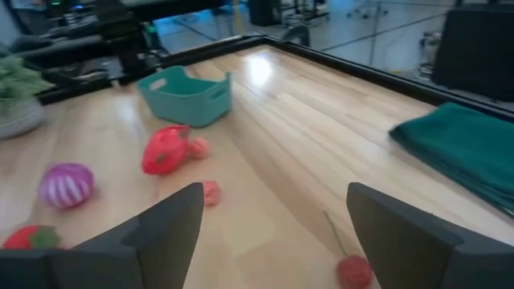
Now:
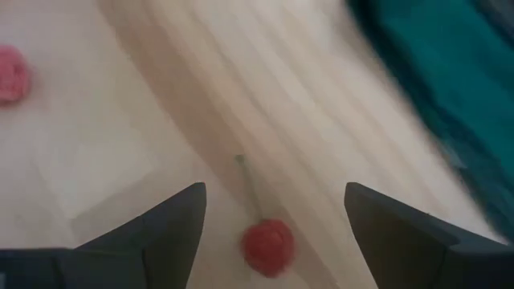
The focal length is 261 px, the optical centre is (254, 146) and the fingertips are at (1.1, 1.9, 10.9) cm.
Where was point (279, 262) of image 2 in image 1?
[363, 282]
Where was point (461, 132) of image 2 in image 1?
out of view
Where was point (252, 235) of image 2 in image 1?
[342, 265]
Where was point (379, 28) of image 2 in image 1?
[416, 144]
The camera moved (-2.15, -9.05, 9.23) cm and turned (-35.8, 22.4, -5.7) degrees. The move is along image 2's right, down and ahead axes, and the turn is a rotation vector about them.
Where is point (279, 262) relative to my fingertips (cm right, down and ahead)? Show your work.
Match in image 1: (363, 282)
Lens distortion: small
Corrected for the turn = (363, 282) rotated by (35.8, -22.4, 5.7) degrees = (243, 107)
Disparity in y = 107 - 262 = -155 px
Pixels from centre = 107 - 146 = -39 px
Depth = (focal length * move down - pixels from centre * move ahead) / disparity = (261 * (-9.05) - (-39) * 9.23) / (-155) = (-2362.05 - (-359.97)) / (-155) = -2002.08 / (-155) = 12.9 cm
Right of the camera = (x - centre x) * depth / focal length = (279 - 254) * 12.9 / 261 = 1.2 cm
Down from the camera = (y - centre y) * depth / focal length = (262 - 146) * 12.9 / 261 = 5.7 cm
Offset = (right, down, depth) - fingertips = (1.2, 5.7, 12.9) - (1.1, 1.9, 10.9) = (0.1, 3.8, 2.0) cm
Between the fingers? no
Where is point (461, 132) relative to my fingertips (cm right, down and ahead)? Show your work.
Match in image 1: out of view, so can't triangulate
Depth ≈ 20.0 cm
Right of the camera = (x - centre x) * depth / focal length = (461 - 254) * 20.0 / 261 = 15.9 cm
Down from the camera = (y - centre y) * depth / focal length = (132 - 146) * 20.0 / 261 = -1.1 cm
Offset = (right, down, depth) - fingertips = (15.9, -1.1, 20.0) - (1.1, 1.9, 10.9) = (14.8, -3.0, 9.1) cm
Between the fingers? no
